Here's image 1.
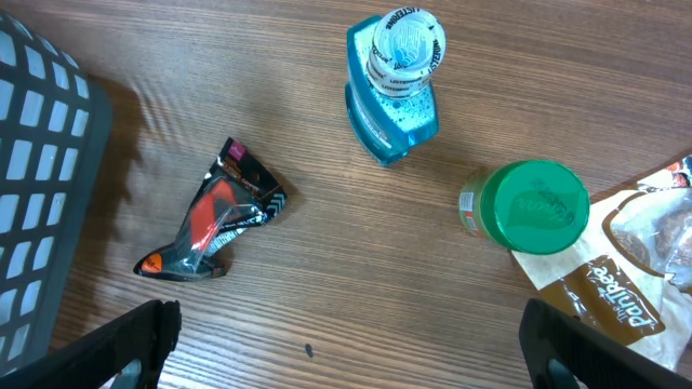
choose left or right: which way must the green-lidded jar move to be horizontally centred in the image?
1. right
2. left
2.
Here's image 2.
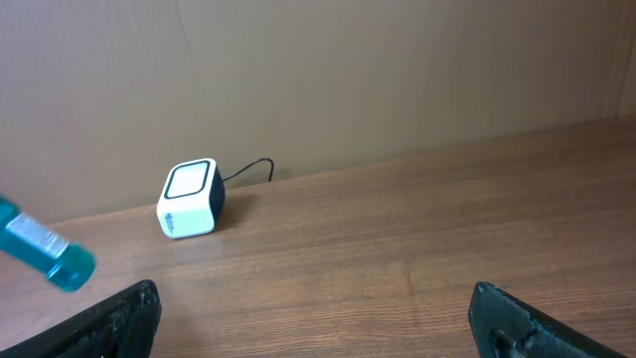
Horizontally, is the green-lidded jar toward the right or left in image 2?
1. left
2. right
1.
